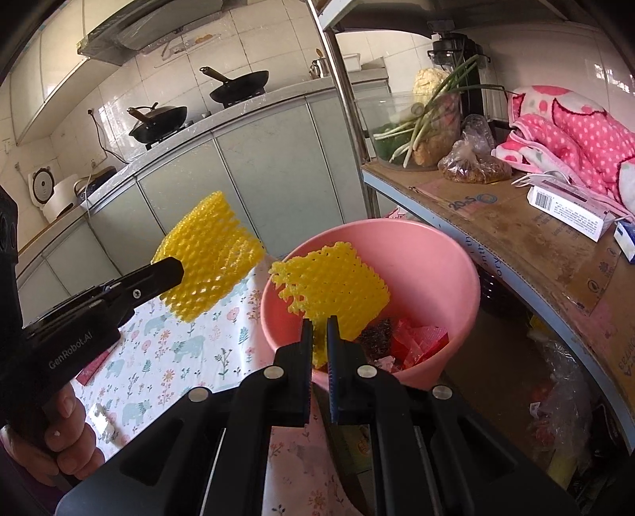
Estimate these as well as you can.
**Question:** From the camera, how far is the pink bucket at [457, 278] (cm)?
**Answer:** 23.8

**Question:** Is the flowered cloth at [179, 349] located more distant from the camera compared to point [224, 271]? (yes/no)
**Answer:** yes

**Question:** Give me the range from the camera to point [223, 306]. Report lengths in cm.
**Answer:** 32.8

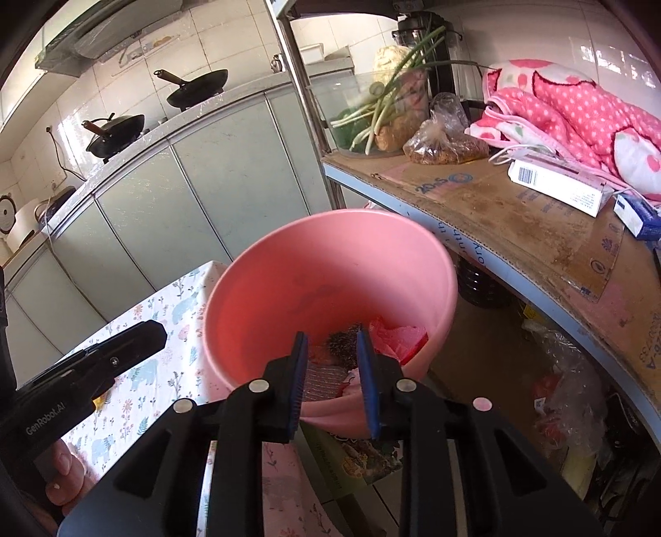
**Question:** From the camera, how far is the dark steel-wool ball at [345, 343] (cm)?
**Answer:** 35.4

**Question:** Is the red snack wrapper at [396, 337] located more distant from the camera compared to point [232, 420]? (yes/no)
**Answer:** yes

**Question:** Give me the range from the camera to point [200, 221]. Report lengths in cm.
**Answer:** 91.1

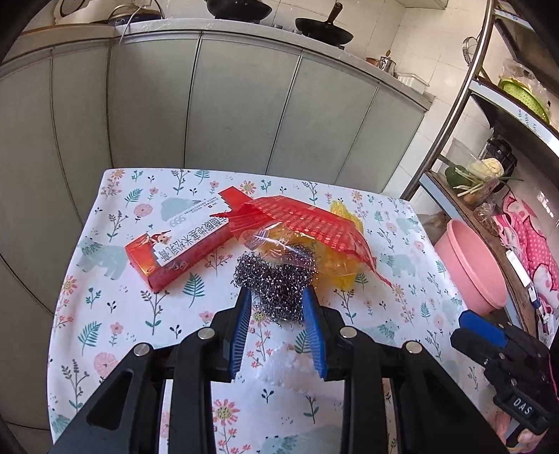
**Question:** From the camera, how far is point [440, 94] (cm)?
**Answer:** 78.4

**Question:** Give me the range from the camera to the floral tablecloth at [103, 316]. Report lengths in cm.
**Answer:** 12.1

